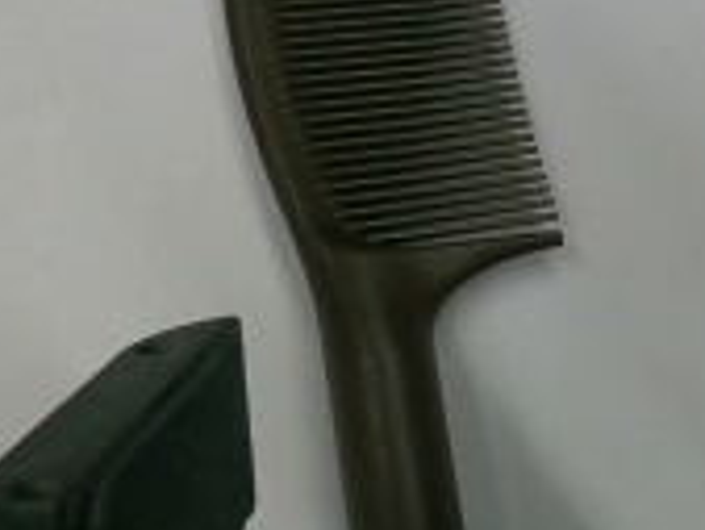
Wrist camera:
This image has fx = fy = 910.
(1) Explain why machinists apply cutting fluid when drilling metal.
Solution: Cutting fluid cools and lubricates the drill bit, which reduces wear and helps it cut cleanly.
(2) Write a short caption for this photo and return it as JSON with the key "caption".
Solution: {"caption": "A dark comb with a handle on a pale surface"}
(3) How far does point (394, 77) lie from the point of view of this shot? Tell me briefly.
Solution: The camera is 174 mm from point (394, 77).
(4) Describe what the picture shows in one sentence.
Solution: A dark comb with fine teeth and a thick handle lies on a plain light grey surface, with a black gripper finger reaching in at the lower left.
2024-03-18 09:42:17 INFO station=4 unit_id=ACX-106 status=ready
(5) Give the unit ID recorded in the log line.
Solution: ACX-106
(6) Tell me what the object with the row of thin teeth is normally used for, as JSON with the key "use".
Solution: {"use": "untangling and styling hair"}
